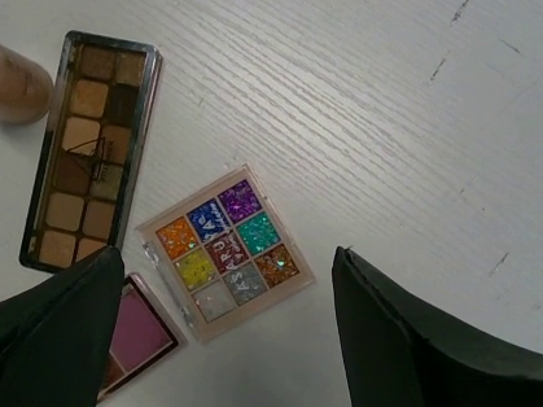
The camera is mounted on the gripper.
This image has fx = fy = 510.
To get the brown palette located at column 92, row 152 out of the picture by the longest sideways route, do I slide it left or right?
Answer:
right
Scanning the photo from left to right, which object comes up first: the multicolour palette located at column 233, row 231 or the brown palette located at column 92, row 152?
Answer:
the brown palette
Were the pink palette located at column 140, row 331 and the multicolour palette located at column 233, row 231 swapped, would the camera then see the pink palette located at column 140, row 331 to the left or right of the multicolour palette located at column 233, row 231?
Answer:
right
